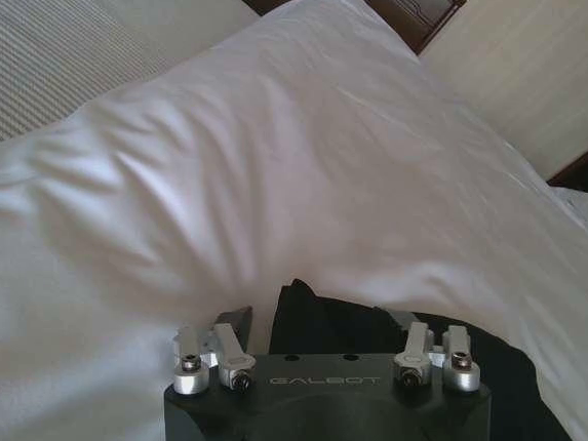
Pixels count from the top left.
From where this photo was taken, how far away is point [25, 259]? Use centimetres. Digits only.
14.1
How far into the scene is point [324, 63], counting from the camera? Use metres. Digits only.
0.581
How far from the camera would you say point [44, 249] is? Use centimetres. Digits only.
14.8
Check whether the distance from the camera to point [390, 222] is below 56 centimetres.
Yes
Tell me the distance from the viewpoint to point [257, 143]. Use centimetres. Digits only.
29.3
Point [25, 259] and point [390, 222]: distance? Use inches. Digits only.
9.8
